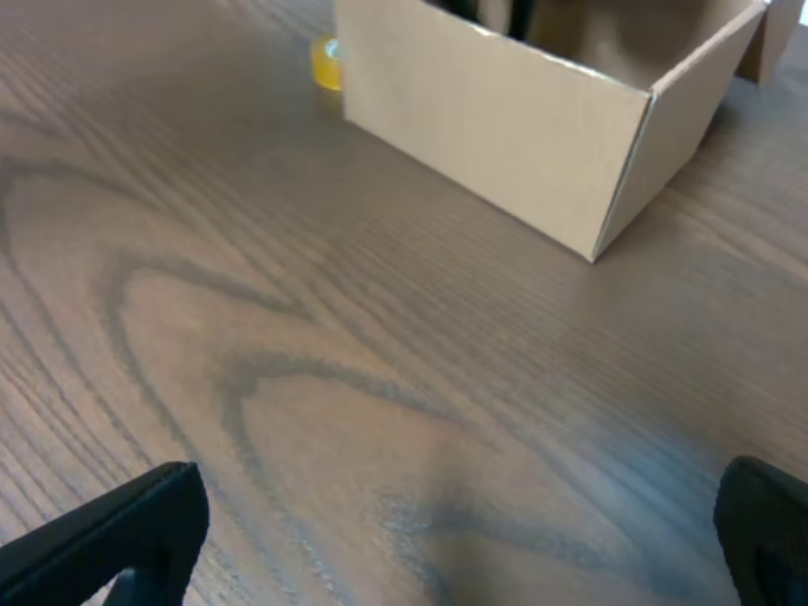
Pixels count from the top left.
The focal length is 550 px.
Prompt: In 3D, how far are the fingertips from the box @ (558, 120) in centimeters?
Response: Roughly 20.8 centimeters.

